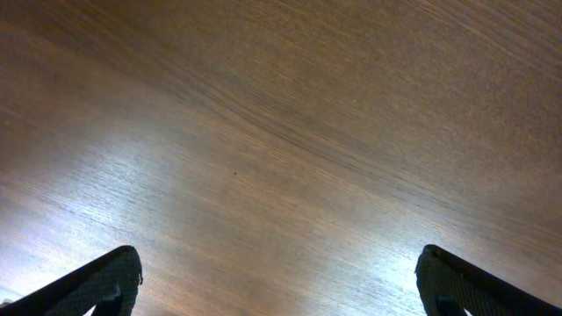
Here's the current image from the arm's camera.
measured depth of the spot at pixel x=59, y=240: 0.375 meters.
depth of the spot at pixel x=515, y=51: 0.258 meters.
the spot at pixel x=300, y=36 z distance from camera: 0.270 meters.
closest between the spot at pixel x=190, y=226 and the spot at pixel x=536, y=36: The spot at pixel x=536, y=36.
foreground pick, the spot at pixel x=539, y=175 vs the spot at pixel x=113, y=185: The spot at pixel x=539, y=175.
